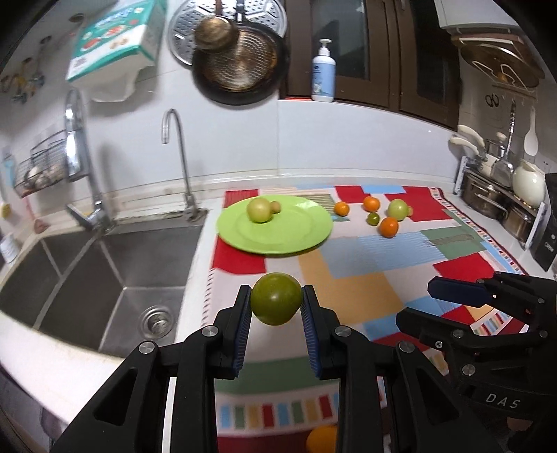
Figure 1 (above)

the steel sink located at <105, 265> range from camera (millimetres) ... 456
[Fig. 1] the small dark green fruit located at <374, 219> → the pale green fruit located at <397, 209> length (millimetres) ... 74
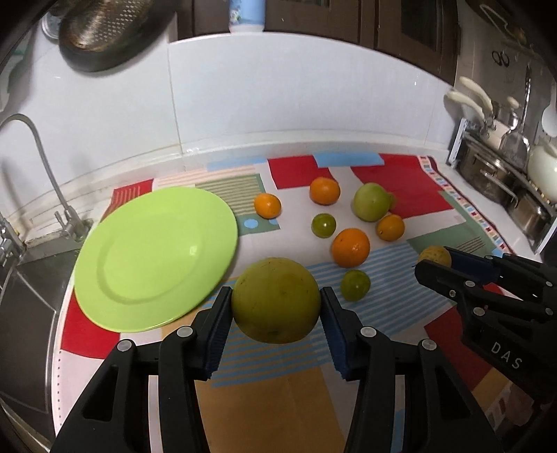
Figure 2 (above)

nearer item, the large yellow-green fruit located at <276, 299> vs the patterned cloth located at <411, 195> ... large yellow-green fruit
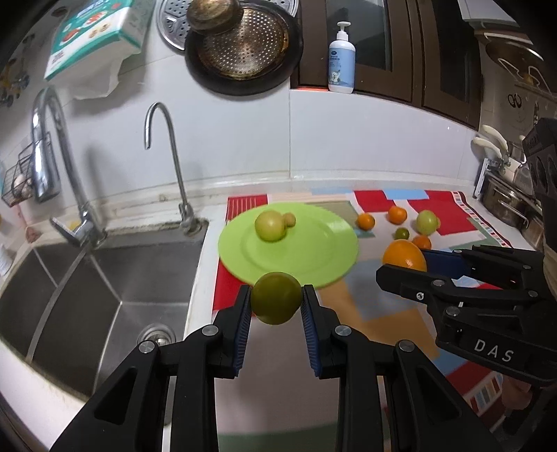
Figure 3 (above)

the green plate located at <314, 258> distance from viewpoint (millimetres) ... 318
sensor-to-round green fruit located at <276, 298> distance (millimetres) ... 105
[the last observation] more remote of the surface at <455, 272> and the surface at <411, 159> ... surface at <411, 159>
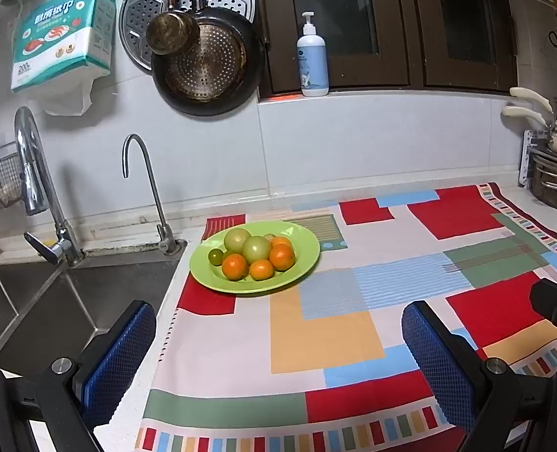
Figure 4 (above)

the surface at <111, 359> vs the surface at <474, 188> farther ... surface at <474, 188>
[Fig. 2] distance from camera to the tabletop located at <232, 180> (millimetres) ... 329
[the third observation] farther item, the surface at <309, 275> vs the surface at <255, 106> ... surface at <255, 106>
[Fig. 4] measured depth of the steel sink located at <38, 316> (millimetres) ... 462
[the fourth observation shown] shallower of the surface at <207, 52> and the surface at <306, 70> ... surface at <207, 52>
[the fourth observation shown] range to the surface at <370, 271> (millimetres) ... 446
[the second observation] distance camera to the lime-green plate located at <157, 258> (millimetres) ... 217
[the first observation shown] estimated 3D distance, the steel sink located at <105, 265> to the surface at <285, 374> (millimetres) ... 562
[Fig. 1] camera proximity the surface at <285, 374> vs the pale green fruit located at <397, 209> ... surface at <285, 374>
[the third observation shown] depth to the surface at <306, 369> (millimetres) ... 184
